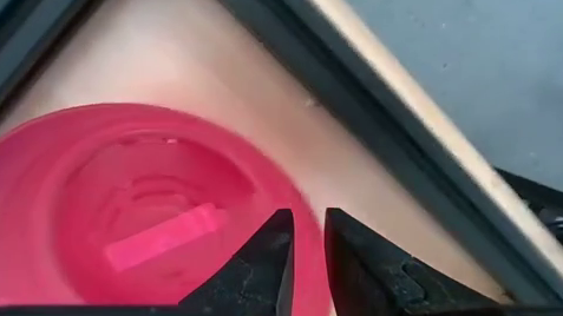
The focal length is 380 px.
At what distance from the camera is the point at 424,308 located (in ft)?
0.183

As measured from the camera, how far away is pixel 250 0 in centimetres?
13.5

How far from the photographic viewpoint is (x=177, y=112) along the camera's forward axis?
0.498ft

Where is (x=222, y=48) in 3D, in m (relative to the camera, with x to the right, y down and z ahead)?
(-0.023, -0.042, 0.148)

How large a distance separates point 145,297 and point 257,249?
0.360ft

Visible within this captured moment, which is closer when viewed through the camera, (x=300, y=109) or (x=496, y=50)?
(x=300, y=109)

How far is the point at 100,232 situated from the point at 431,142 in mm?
141

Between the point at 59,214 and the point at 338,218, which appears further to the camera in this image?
the point at 59,214

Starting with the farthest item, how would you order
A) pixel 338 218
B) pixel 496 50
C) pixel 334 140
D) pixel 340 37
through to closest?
pixel 496 50, pixel 334 140, pixel 340 37, pixel 338 218

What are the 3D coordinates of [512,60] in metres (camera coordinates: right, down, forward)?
(0.589, -0.248, 0.977)

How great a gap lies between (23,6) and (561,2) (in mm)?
1200

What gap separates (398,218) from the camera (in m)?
0.174

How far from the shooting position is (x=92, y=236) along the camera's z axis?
15.8 cm

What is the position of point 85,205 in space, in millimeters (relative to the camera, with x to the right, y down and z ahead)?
(-81, 20, 155)

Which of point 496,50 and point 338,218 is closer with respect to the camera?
point 338,218

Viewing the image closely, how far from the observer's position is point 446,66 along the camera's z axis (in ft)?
3.122

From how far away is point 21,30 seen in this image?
0.121m

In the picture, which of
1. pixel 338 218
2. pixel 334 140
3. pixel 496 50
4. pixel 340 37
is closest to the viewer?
pixel 338 218

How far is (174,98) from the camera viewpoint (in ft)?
0.496

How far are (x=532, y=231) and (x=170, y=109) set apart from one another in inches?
6.38

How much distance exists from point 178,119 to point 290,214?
2.85 inches

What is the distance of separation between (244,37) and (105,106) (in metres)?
0.060

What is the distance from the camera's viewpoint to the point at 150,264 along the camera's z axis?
162mm
